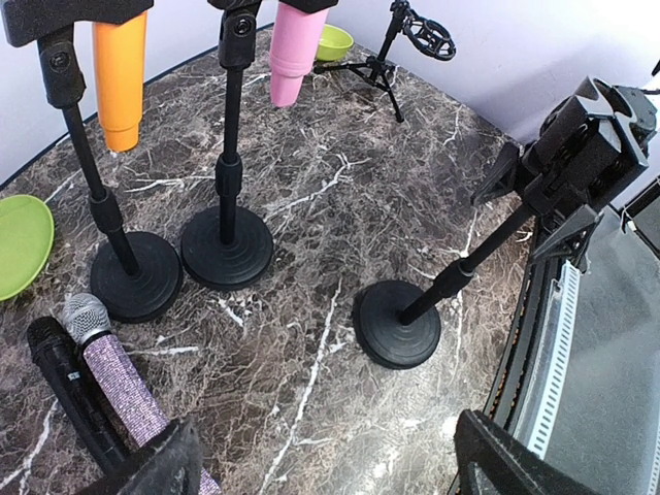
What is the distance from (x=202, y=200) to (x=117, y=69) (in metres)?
0.275

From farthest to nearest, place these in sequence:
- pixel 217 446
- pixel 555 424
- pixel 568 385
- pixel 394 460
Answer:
pixel 568 385 → pixel 555 424 → pixel 394 460 → pixel 217 446

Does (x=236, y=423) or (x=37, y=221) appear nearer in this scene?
(x=236, y=423)

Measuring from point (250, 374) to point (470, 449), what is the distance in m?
0.295

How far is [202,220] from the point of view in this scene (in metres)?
0.399

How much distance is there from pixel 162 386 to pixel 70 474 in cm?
14.4

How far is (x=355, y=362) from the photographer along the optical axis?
37.5 centimetres

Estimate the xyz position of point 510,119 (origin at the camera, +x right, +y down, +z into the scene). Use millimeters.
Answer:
(466, -319, 746)

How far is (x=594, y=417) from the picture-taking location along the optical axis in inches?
15.55

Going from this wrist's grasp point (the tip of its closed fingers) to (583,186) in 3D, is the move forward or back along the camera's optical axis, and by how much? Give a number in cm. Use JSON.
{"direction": "forward", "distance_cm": 8.2}

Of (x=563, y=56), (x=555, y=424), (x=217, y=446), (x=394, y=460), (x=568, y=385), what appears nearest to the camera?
(x=217, y=446)

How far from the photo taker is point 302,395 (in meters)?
0.344

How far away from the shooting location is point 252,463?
0.974 ft

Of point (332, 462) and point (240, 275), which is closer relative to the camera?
point (332, 462)

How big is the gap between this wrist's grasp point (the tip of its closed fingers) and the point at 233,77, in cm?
21.4

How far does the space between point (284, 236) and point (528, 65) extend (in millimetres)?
679

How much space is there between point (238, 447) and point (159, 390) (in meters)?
0.097

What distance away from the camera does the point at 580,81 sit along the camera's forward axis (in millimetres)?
582

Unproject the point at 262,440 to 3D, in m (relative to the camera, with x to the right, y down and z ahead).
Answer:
(-0.058, 0.189, 0.311)

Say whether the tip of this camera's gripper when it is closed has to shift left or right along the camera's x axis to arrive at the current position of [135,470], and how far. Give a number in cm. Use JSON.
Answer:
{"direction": "left", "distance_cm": 4.3}

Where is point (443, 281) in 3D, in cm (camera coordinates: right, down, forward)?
(10.7, 2.8, 29.6)

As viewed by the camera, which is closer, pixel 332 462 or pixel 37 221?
pixel 332 462

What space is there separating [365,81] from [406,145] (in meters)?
0.190

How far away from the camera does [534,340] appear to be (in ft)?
1.450

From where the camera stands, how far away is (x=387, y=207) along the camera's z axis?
49.8cm

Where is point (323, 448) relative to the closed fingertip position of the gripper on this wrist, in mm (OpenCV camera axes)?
(-1, 147, 227)

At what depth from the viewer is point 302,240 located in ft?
1.436
